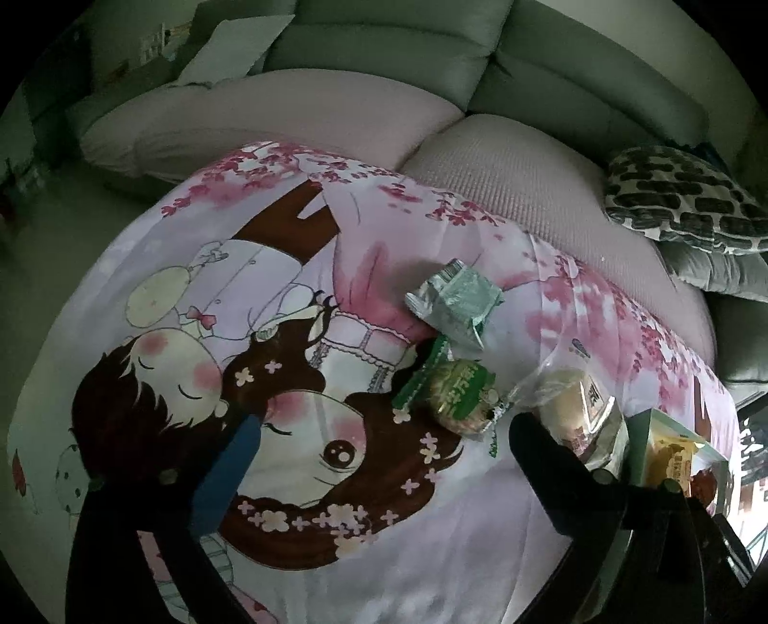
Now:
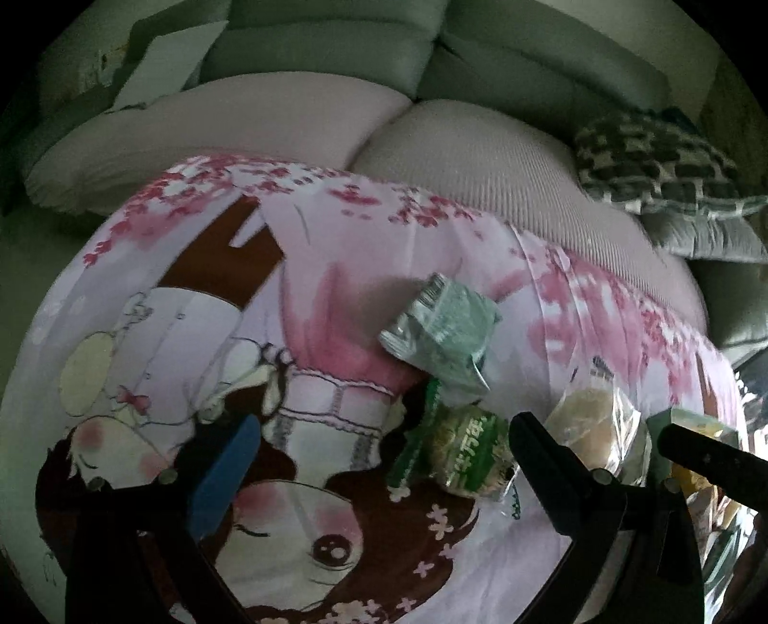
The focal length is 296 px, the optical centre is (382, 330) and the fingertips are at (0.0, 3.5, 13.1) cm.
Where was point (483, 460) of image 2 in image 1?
[470, 399]
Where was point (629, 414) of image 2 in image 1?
[604, 396]
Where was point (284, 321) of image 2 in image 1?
[334, 277]
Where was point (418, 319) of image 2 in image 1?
[435, 287]
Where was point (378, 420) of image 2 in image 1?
[395, 359]
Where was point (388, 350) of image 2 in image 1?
[410, 308]
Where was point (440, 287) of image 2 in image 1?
[457, 270]
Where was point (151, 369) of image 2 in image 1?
[222, 296]
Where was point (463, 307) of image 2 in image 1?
[472, 286]
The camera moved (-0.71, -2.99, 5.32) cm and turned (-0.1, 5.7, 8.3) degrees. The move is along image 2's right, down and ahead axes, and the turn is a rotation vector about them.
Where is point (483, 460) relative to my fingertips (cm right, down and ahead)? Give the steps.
In image 1: (470, 399)
Lens distortion: too large to triangulate
Depth ≈ 13.6 cm
Right of the camera ≈ 5.2 cm
Down from the camera ≈ 6.7 cm
From the fingertips = (right, down, depth) − fingertips = (5.2, 6.7, 13.6) − (0.0, 3.5, 13.1) = (5.2, 3.2, 0.5) cm
Between the fingers? no
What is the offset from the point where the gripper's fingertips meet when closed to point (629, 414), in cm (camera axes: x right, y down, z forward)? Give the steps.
In image 1: (604, 396)
Lens distortion: too large to triangulate
Depth ≈ 13.7 cm
Right of the camera ≈ 16.2 cm
Down from the camera ≈ 5.5 cm
From the fingertips = (right, down, depth) − fingertips = (16.2, 5.5, 13.7) − (0.0, 3.5, 13.1) = (16.2, 2.0, 0.6) cm
Between the fingers? no
